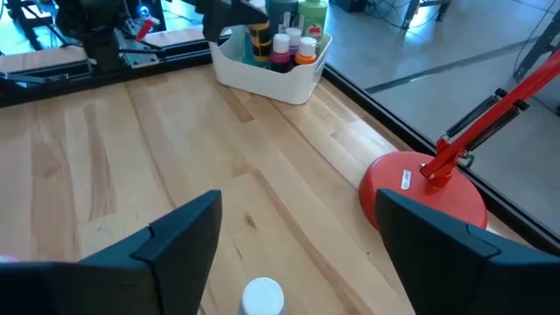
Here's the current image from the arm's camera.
> Relative move from jaws to the white-capped bottle?
Left: 2.1 cm; down: 9.4 cm; forward: 4.3 cm.
